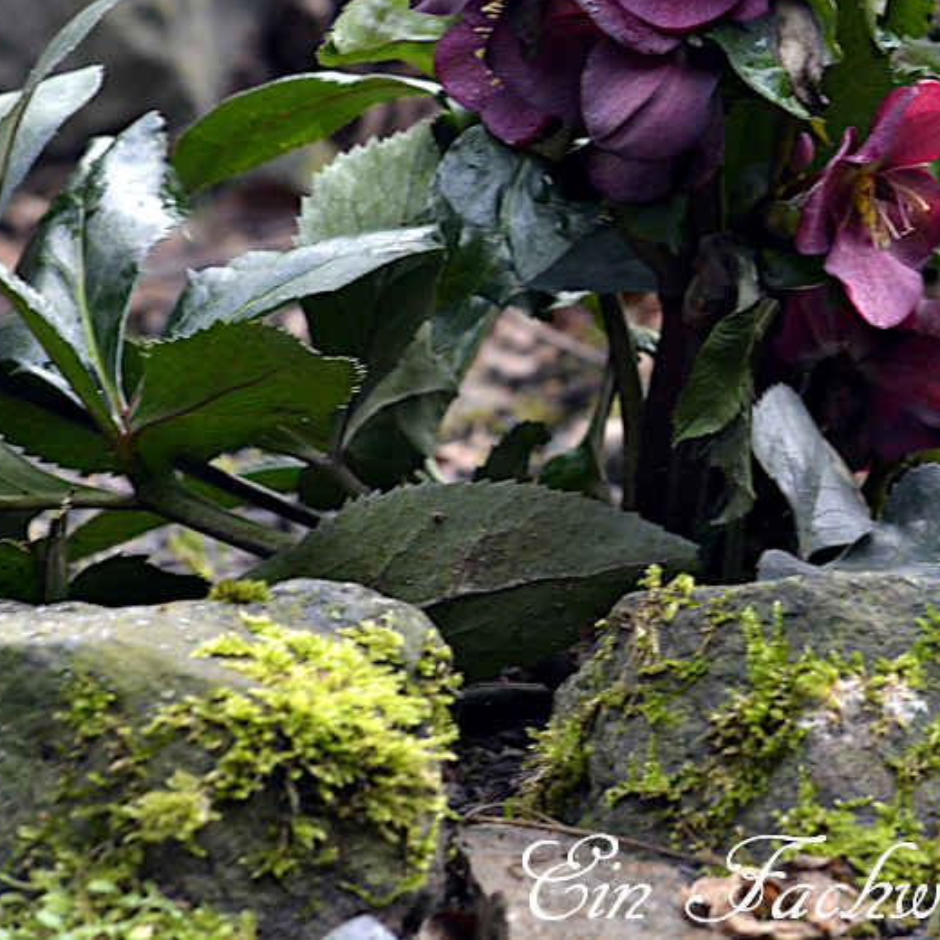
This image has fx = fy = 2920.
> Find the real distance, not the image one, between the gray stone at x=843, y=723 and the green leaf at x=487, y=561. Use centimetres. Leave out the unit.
12.0
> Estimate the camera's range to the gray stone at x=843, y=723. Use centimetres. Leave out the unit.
76.1
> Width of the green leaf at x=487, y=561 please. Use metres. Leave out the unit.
0.055
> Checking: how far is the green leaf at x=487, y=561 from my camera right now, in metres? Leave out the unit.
0.818
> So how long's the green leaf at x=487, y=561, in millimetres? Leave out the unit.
123
